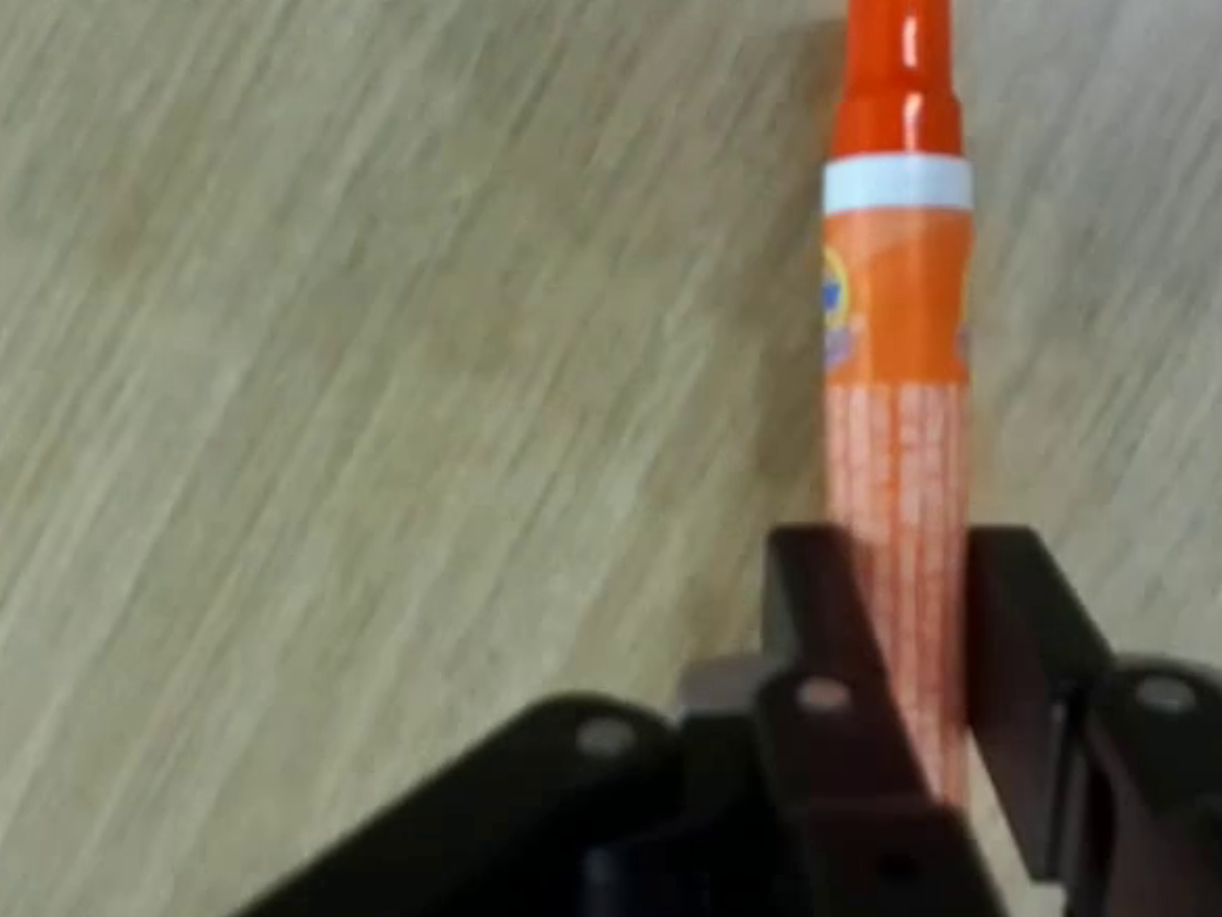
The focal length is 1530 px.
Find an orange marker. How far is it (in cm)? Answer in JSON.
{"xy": [902, 174], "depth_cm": 16.5}
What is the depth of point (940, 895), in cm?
9.5
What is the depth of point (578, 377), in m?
0.195
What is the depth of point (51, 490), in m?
0.199
